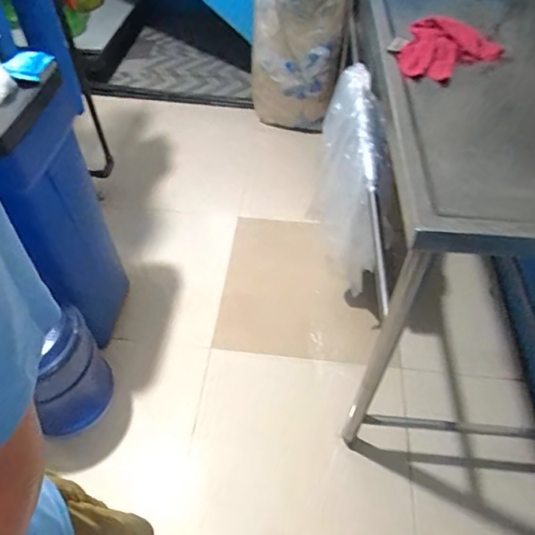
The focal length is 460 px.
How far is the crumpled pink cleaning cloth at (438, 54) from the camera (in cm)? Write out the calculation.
Edge pixels: (401, 74), (485, 36)
Real size ≈ 17.5 cm
Apparent size = √((485 - 401)² + (74 - 36)²) = 92 px
Distance = focal length · real size / apparent size = 460 · 17.5 / 92 = 87.5 cm
